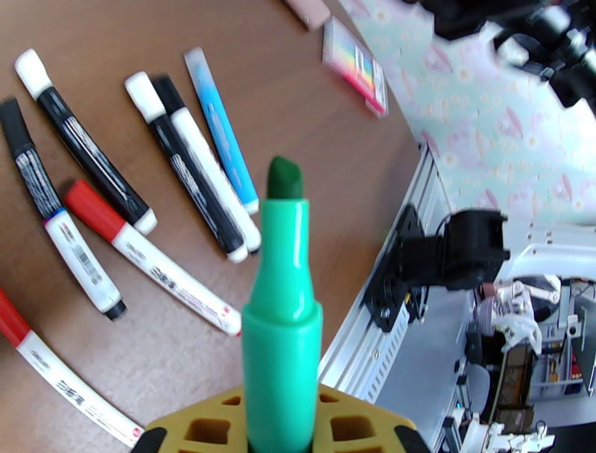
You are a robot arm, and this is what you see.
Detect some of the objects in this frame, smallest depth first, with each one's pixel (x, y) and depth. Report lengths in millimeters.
1. red and white marker: [27, 343]; 111 mm
2. red and white marker: [81, 199]; 141 mm
3. blue marker: [229, 150]; 217 mm

